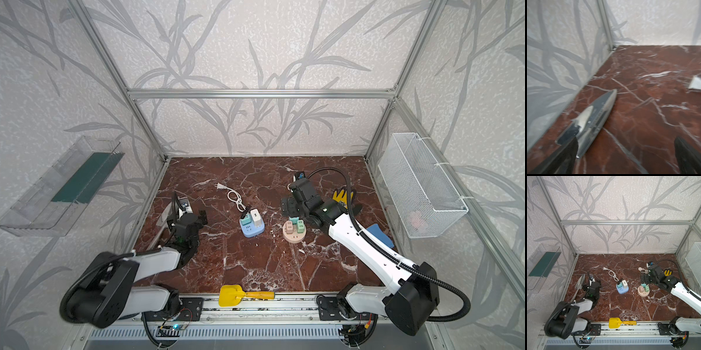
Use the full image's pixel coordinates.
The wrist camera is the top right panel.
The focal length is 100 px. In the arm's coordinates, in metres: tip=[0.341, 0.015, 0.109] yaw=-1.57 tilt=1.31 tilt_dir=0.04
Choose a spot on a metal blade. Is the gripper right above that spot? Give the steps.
Metal blade: pixel (598, 111)
Spot straight below the gripper: (634, 166)
Gap right in the picture ≈ -0.074 m
Gap up in the picture ≈ 0.095 m
Picture right, in the arm's axes = (cos(yaw), sin(yaw)) = (cos(-1.57), sin(-1.57)) = (0.001, -1.000)
Picture up, in the arm's axes = (-sin(yaw), cos(yaw)) = (1.000, 0.001)
Move = gap right * picture right + gap up * picture up = -0.074 * (0.001, -1.000) + 0.095 * (1.000, 0.001) = (0.095, 0.074) m
Target = tip + move = (0.341, 0.015) + (0.095, 0.074) = (0.436, 0.089) m
Distance to move = sqrt(0.095^2 + 0.074^2) = 0.120 m
Lined up (within 0.02 m)? 0.120 >= 0.02, so no
